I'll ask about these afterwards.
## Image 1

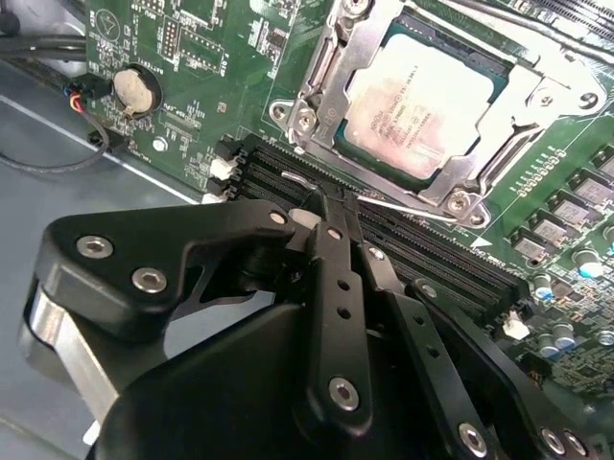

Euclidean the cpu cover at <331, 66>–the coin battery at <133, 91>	94 mm
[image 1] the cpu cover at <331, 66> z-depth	137 mm
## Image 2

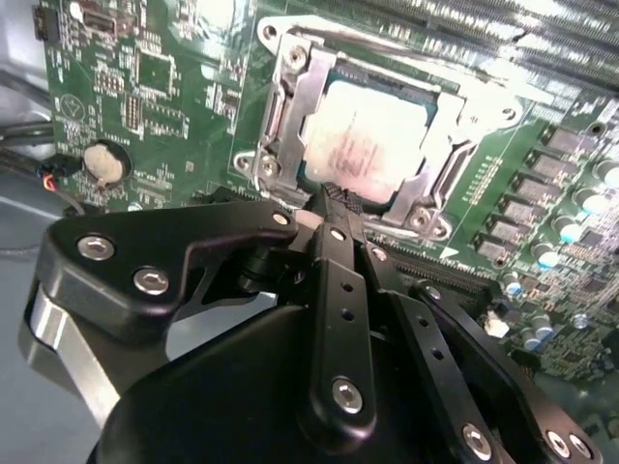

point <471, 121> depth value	141 mm
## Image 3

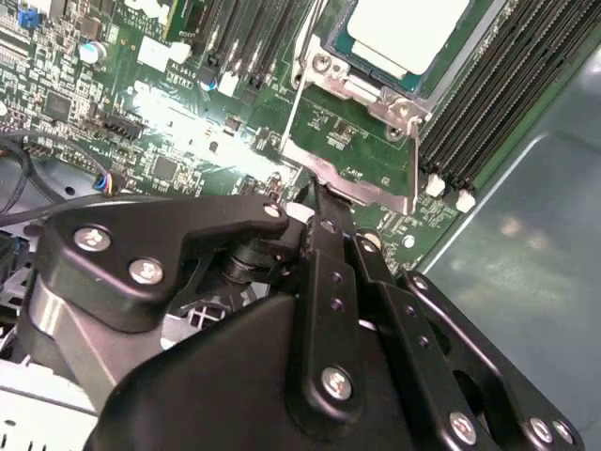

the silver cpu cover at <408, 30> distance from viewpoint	162 mm
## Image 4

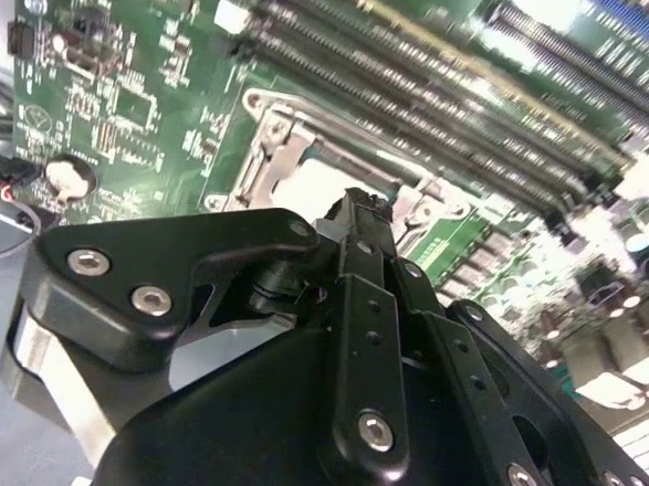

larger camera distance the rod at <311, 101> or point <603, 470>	the rod at <311, 101>
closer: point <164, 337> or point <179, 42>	point <164, 337>
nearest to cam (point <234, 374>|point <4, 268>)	point <234, 374>
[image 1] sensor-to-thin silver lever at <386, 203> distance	167 mm
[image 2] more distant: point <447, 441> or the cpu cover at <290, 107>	the cpu cover at <290, 107>
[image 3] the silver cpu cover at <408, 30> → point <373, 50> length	17 mm
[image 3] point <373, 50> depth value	168 mm
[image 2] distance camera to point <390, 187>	159 mm
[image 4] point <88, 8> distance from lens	161 mm
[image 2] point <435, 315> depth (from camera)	109 mm
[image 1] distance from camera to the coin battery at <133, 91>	171 mm
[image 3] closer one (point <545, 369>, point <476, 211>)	point <545, 369>
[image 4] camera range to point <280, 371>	74 mm
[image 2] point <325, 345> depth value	70 mm
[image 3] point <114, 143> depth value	194 mm
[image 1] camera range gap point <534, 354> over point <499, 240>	30 mm
